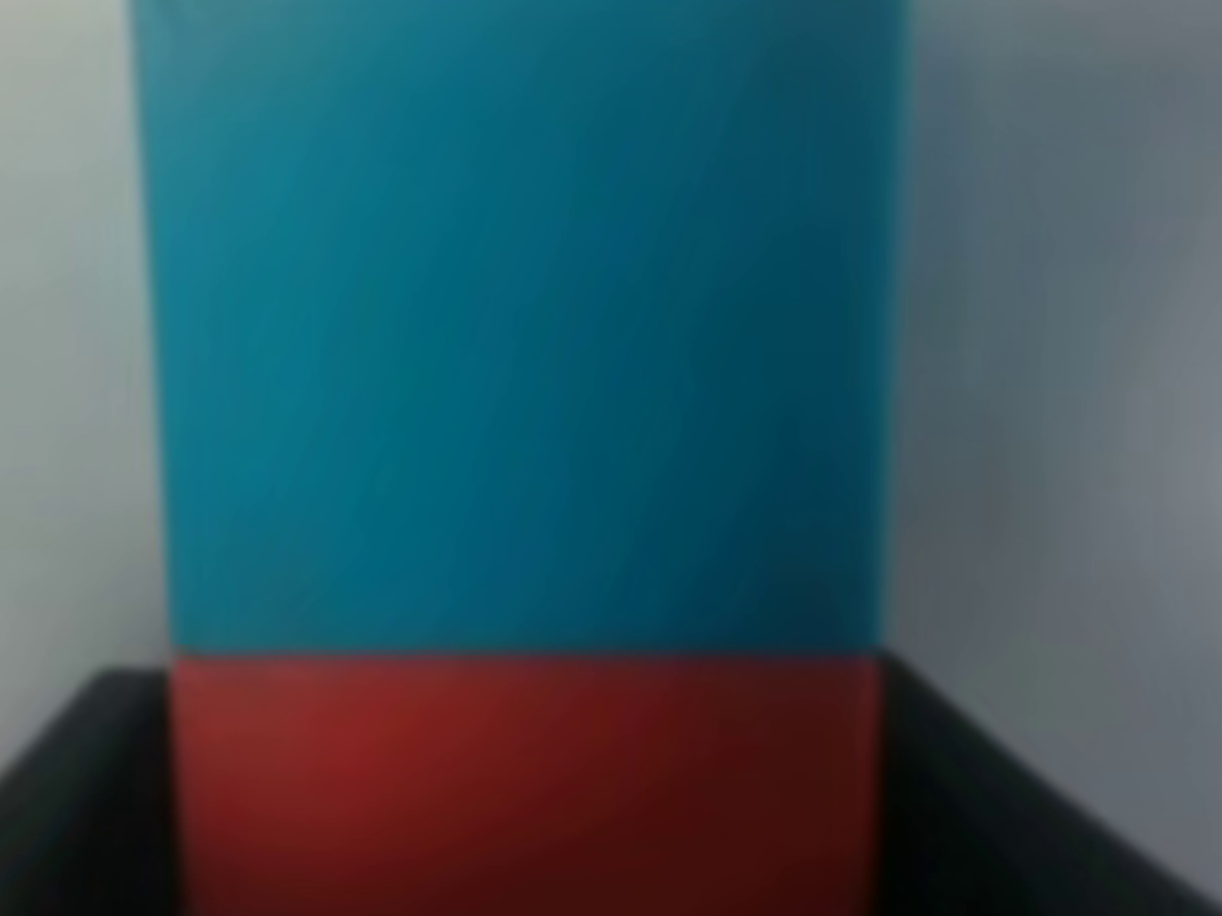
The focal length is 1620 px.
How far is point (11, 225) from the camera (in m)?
0.125
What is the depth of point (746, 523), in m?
0.098
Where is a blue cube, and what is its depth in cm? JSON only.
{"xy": [517, 278], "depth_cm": 9.3}
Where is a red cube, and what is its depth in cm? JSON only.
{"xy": [525, 810], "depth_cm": 10.1}
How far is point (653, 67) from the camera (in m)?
0.092
